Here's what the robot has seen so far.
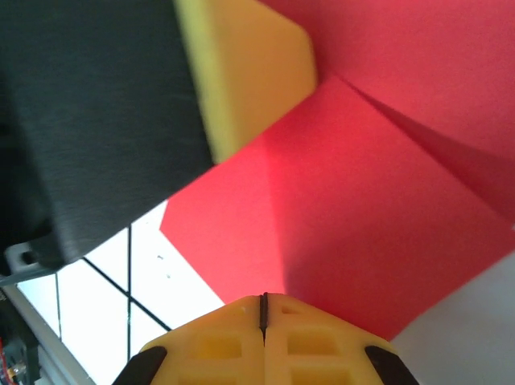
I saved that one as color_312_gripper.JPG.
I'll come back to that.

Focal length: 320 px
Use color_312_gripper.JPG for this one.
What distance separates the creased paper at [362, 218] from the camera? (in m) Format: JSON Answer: {"result_m": 0.086}
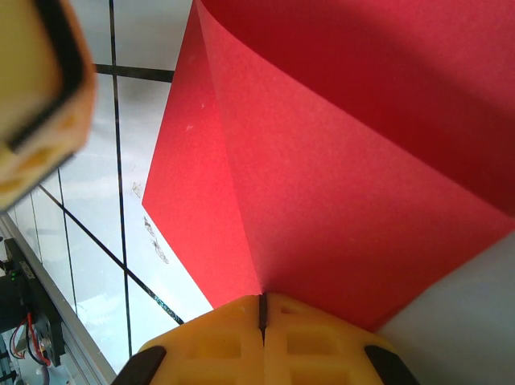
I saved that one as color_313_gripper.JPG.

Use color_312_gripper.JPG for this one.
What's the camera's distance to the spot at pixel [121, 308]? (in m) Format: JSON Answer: {"result_m": 0.183}
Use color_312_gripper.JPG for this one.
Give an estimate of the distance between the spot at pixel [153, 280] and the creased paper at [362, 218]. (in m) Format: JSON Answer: {"result_m": 0.113}
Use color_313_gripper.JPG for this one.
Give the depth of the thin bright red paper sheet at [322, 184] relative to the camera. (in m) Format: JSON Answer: {"result_m": 0.073}
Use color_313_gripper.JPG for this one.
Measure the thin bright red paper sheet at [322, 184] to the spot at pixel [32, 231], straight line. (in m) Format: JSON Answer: {"result_m": 0.369}
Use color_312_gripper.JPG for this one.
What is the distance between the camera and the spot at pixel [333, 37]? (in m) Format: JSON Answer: {"result_m": 0.082}
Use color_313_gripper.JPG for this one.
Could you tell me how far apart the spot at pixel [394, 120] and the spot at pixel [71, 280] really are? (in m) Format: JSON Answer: {"result_m": 0.277}
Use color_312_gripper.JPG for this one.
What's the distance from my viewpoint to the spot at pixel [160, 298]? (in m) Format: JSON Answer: {"result_m": 0.155}
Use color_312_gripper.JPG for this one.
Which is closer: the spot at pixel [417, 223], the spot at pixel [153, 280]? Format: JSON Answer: {"result": "spot at pixel [417, 223]"}
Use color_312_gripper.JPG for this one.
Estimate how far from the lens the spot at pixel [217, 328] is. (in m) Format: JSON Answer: {"result_m": 0.071}
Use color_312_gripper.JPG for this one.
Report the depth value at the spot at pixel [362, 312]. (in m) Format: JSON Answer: {"result_m": 0.091}
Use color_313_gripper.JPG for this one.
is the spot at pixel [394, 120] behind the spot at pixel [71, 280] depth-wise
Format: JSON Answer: {"result": false}
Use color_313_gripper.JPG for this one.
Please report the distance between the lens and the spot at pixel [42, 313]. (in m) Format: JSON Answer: {"result_m": 0.327}
